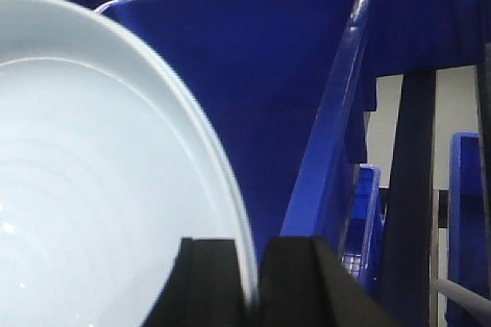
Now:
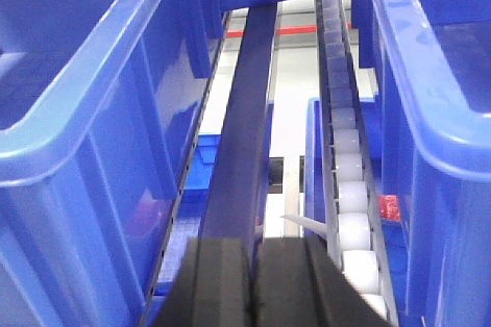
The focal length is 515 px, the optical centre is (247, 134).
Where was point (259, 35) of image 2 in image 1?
[419, 113]
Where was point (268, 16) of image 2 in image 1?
[428, 86]
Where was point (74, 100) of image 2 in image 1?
hidden
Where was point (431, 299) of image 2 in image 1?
out of view
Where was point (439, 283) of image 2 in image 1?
out of view
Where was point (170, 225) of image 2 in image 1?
out of view
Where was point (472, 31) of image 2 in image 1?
out of view
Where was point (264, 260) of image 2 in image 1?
on the gripper
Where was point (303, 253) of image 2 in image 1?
on the gripper
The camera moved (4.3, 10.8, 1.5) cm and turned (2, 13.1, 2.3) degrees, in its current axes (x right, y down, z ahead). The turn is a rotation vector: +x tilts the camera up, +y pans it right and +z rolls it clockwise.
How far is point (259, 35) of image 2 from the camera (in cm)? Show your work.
In image 1: (419, 113)
Lens distortion: small
Without the rotation = (419, 113) rotated by (-2, -13.1, -2.3) degrees = (295, 127)
Disparity in y = 127 - 35 = 92 px
Pixels from centre = 127 - 134 = -7 px
Depth = (focal length * move down - pixels from centre * move ahead) / disparity = (515 * 10.8 - (-7) * 1.5) / 92 = (5562 - (-10.5)) / 92 = 5572.5 / 92 = 60.6 cm
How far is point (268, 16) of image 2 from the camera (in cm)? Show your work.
In image 1: (428, 86)
Lens distortion: small
Without the rotation = (428, 86) rotated by (-2, -13.1, -2.3) degrees = (302, 102)
Disparity in y = 102 - 16 = 86 px
Pixels from centre = 102 - 134 = -32 px
Depth = (focal length * move down - pixels from centre * move ahead) / disparity = (515 * 10.8 - (-32) * 1.5) / 86 = (5562 - (-48)) / 86 = 5610 / 86 = 65.2 cm
